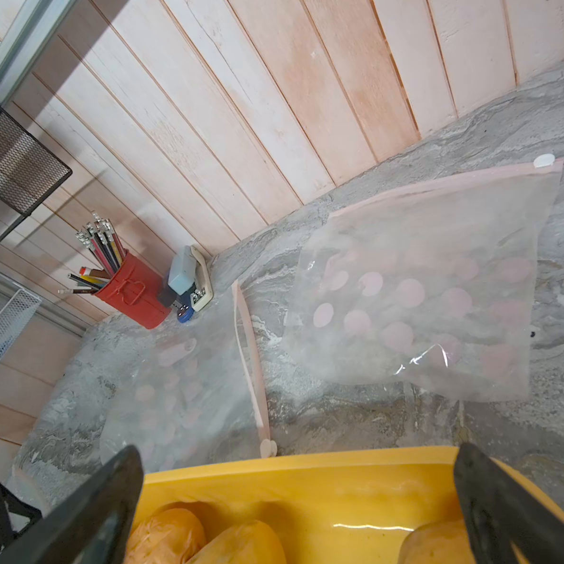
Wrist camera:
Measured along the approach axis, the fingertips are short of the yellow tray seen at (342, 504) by 3.1 inches.
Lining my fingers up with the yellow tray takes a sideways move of 1.2 inches to the right.
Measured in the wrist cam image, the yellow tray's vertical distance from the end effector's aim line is 6.1 inches down.
